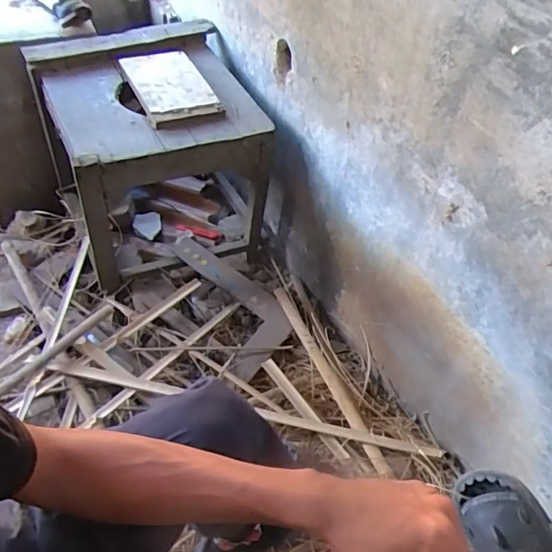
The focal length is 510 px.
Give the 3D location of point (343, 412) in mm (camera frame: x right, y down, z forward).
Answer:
(139, 281, 1043)

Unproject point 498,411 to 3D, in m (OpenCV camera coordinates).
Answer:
(0.366, 0.222, 0.834)

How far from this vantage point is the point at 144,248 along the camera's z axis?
1.364m

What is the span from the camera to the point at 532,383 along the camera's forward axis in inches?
30.11

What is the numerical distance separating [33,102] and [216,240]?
0.554 m

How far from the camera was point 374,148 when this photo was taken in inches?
35.14

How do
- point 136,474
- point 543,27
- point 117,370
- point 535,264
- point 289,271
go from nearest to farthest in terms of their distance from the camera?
point 136,474 < point 543,27 < point 535,264 < point 117,370 < point 289,271

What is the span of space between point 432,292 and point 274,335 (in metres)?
0.429

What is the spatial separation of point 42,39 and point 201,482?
3.671 ft

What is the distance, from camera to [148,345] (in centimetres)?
116.1

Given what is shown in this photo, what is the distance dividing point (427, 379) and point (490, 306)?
0.265 m

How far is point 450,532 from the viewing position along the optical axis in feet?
1.186

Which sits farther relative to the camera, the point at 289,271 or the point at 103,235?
the point at 289,271

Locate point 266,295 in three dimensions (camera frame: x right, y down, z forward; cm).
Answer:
(-2.2, 4.7, 125.1)

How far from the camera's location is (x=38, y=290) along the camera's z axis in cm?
117.8

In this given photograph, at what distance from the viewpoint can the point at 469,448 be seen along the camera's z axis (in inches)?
37.16

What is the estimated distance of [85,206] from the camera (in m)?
1.060

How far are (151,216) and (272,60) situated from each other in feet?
1.846

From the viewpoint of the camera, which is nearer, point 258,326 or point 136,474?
point 136,474

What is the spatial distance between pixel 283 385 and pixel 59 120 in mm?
746

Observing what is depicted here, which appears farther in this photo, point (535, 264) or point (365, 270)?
point (365, 270)

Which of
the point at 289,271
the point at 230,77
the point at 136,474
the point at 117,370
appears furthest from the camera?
the point at 289,271

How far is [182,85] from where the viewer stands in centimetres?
111.7
